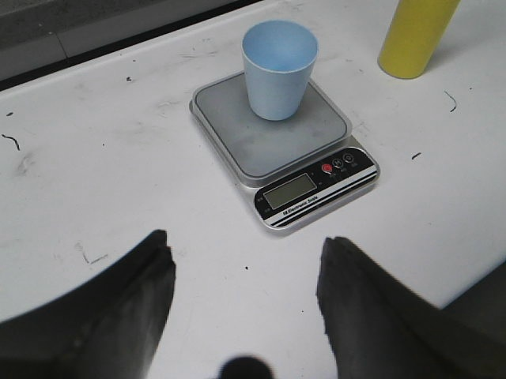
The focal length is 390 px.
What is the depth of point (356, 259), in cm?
9.9
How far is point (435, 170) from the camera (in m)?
0.445
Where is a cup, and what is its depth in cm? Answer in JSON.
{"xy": [280, 49], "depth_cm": 41.4}
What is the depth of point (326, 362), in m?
0.333
